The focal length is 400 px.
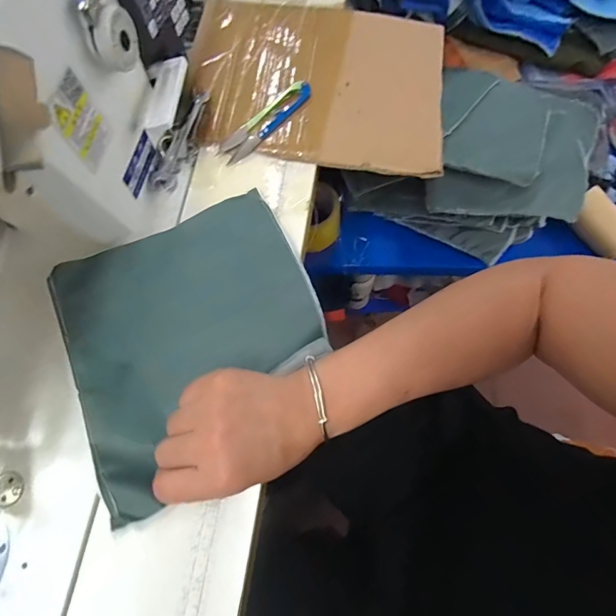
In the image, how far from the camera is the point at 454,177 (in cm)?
53.6

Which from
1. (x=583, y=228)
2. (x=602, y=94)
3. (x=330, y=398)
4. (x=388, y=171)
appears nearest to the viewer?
(x=330, y=398)

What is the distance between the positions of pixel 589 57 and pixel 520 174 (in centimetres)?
35.9

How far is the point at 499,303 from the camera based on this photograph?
11.31 inches

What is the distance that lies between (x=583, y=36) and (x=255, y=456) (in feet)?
2.740

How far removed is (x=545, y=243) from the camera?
588mm

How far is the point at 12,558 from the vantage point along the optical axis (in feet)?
0.956

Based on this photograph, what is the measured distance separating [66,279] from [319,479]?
36.3 cm

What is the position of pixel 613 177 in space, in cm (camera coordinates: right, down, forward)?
(48.1, -20.6, 62.3)

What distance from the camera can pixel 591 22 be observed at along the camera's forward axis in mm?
645

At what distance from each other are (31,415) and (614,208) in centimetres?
75.3

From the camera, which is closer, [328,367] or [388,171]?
[328,367]

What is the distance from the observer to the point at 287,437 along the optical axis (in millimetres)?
261

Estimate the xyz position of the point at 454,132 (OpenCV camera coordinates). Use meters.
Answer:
(0.196, -0.235, 0.529)

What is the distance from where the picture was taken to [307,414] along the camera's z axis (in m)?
0.270

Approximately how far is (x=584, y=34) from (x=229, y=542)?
886 millimetres

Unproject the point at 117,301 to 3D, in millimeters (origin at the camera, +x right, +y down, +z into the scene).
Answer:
(-161, -6, 335)

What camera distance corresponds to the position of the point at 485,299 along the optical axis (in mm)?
293

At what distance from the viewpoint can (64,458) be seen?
1.041ft

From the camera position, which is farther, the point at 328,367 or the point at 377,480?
the point at 377,480

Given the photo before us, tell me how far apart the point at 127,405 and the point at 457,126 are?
515mm

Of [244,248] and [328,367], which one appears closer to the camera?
[328,367]

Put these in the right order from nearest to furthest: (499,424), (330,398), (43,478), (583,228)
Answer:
(330,398) → (43,478) → (499,424) → (583,228)
